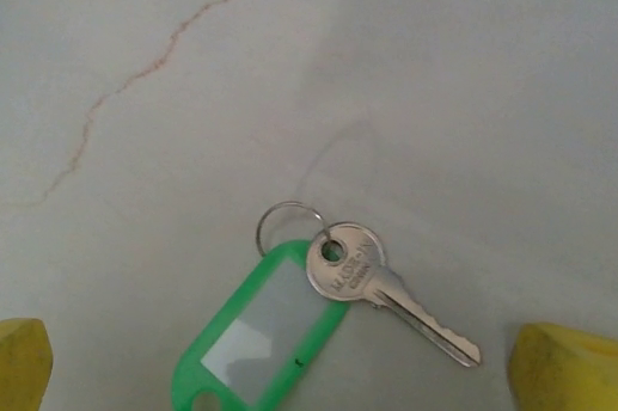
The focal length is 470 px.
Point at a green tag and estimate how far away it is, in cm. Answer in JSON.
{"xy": [259, 343], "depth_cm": 10.5}
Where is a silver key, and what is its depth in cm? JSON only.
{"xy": [347, 269], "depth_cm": 10.6}
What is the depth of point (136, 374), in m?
0.113
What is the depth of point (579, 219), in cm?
9.8
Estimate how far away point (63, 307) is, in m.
0.123
